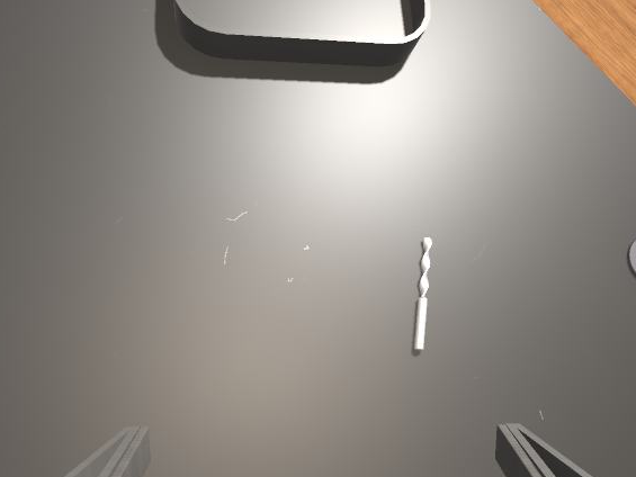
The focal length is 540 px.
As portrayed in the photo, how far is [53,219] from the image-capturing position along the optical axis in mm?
229

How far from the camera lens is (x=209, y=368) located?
0.226m

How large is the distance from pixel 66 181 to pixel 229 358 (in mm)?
105

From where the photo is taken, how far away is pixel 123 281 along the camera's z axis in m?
0.228

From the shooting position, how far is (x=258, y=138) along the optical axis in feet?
0.852

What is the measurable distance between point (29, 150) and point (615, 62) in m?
1.474

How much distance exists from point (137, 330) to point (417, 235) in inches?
5.34

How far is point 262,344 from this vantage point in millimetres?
233

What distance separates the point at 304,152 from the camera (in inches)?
10.35

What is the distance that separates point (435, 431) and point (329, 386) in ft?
0.169

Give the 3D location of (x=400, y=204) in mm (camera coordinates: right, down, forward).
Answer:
(40, -17, 266)

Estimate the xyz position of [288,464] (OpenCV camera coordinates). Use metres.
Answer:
(-0.012, 0.094, 0.222)

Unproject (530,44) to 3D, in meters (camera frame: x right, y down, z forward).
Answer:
(0.120, -0.110, 0.311)

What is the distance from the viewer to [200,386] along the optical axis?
223 mm

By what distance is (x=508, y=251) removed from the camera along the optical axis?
27.1 centimetres

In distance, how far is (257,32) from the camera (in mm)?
253
